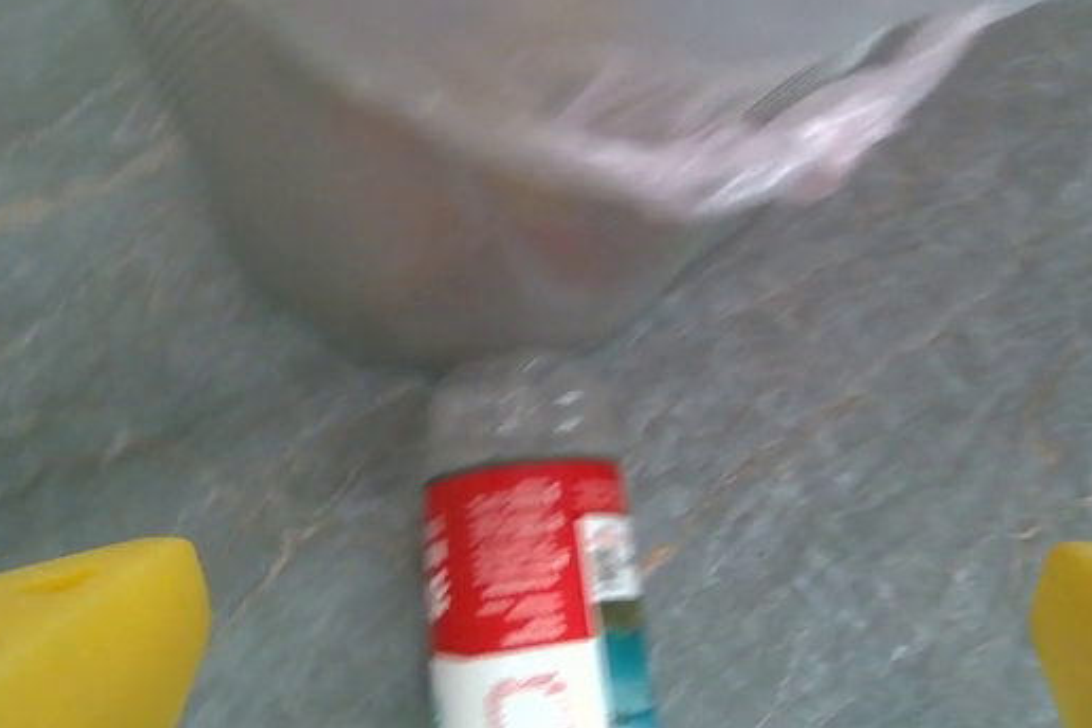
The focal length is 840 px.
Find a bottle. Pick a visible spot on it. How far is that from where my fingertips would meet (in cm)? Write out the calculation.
Where the fingertips would meet: pixel (618, 580), depth ≈ 9.4 cm
Bottle: pixel (540, 678), depth ≈ 22.3 cm
Forward = object depth - fingertip depth = 22.3 - 9.4 = 12.9 cm
Right of the fingertips ≈ -1.9 cm
Down from the fingertips ≈ 7.4 cm
Total distance = √(forward² + right² + down²) = √(12.9² + (-1.9)² + 7.4²) = 15.0 cm
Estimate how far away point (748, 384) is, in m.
0.35
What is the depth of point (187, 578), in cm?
9.1
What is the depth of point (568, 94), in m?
0.14
